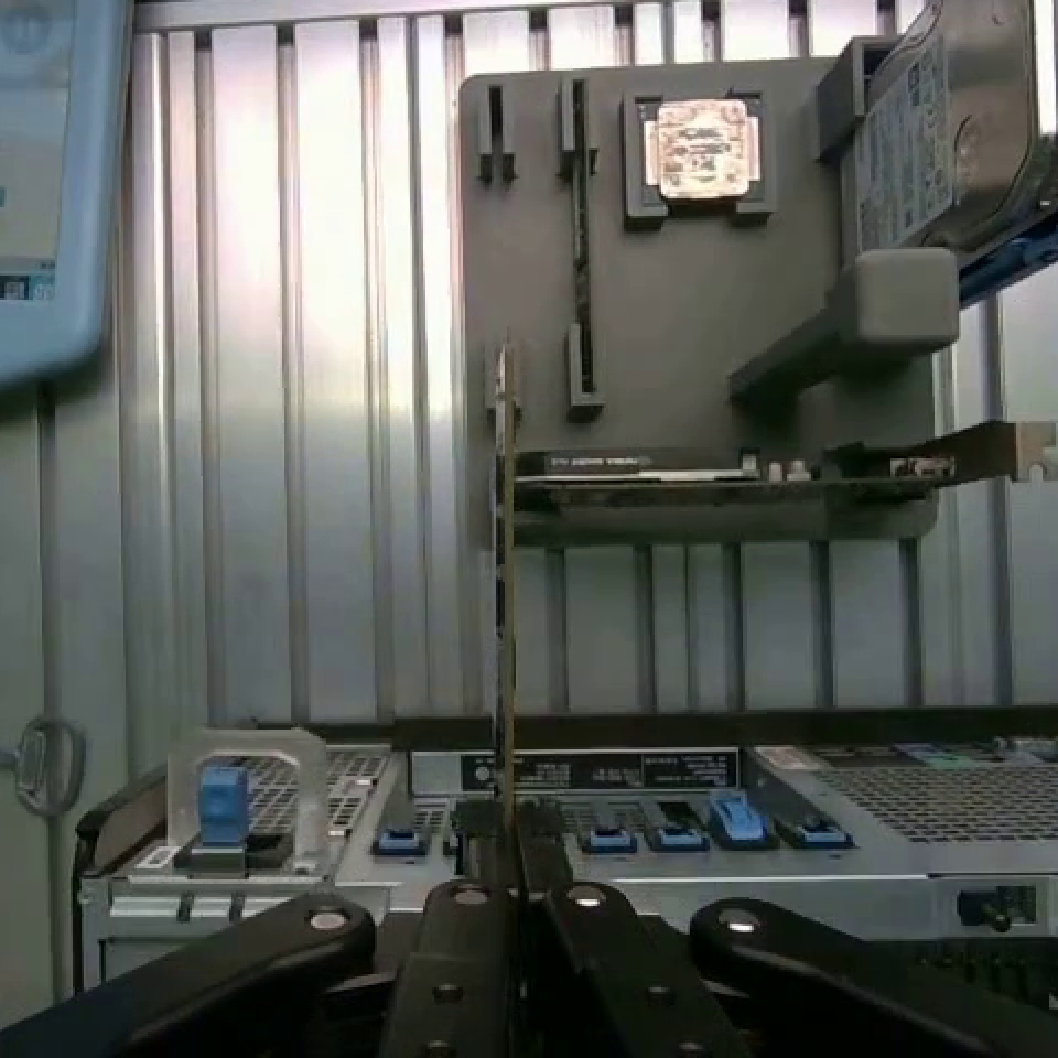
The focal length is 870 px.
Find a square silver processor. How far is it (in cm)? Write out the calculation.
Position in the image: (706, 137)
Endpoints: (646, 149), (757, 149)
Span in pixels = 757 − 646 = 111 px
Real span ≈ 4.8 cm
Distance = focal length × real span / span in pixels = 870 × 4.8 / 111 = 37.6 cm
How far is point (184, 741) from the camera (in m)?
0.269
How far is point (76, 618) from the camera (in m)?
0.408
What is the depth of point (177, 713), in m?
0.404
